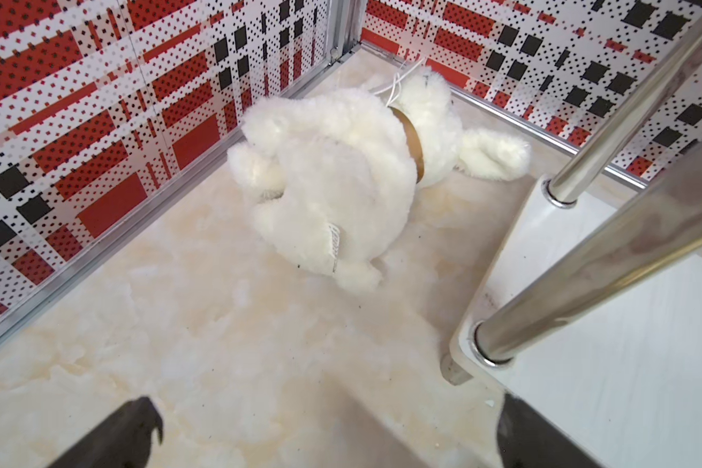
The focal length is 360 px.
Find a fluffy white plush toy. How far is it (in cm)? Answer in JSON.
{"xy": [334, 158], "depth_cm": 25.4}
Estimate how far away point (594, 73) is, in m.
0.442
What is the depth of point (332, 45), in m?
0.565
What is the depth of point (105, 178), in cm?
35.2
